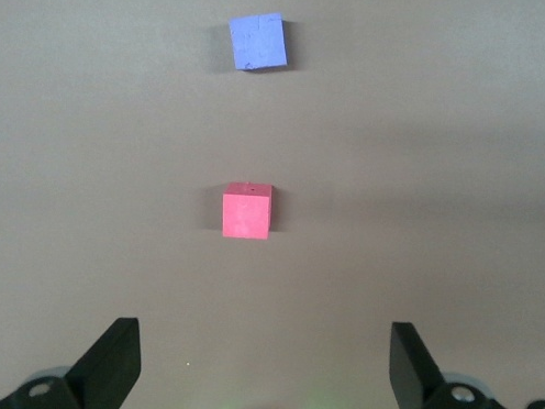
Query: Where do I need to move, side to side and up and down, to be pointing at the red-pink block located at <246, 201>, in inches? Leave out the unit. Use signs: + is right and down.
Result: [-1.9, -0.3]
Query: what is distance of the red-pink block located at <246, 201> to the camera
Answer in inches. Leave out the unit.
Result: 21.7
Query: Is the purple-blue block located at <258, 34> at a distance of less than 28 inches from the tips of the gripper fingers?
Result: yes
